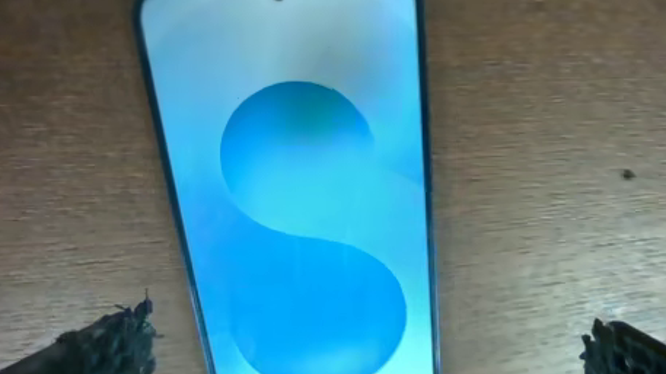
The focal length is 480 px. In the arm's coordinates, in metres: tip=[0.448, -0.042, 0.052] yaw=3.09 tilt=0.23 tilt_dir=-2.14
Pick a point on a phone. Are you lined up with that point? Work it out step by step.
Phone: at (295, 189)
Spot straight below the gripper: (357, 243)
Gap right in the image ~ -0.018 m
Gap up in the image ~ 0.018 m
Image right, in the arm's axes = (cos(yaw), sin(yaw)) = (cos(3.09), sin(3.09)) = (-0.999, 0.052)
Image up, in the arm's axes = (-sin(yaw), cos(yaw)) = (-0.052, -0.999)
Move = gap right * image right + gap up * image up = -0.018 * (-0.999, 0.052) + 0.018 * (-0.052, -0.999) = (0.017, -0.019) m
Target = tip + move = (0.448, -0.042) + (0.017, -0.019) = (0.465, -0.061) m
Length of the move = sqrt(0.017**2 + (-0.019)**2) = 0.025 m
Lined up (within 0.02 m)? 0.025 >= 0.02, so no
